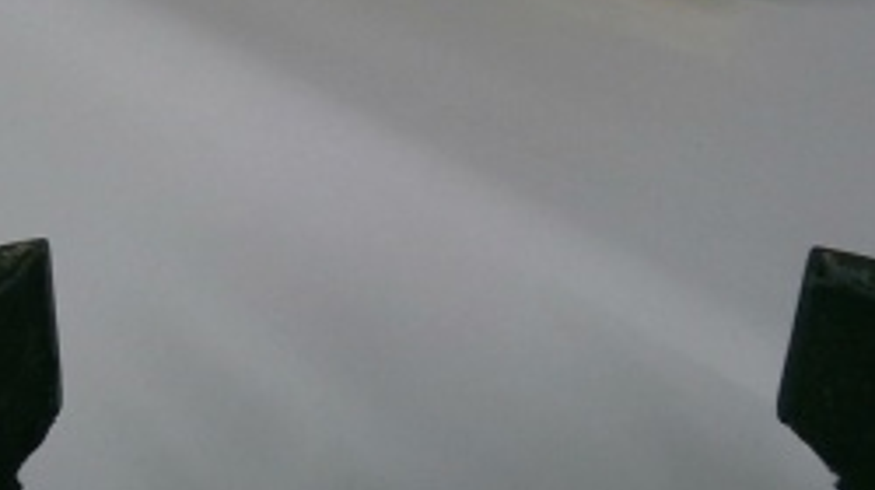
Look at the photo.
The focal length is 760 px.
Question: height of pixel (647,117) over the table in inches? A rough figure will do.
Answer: approx. 0 in

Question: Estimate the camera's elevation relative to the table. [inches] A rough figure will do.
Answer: approx. 6 in

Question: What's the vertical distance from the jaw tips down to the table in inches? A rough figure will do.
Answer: approx. 2 in

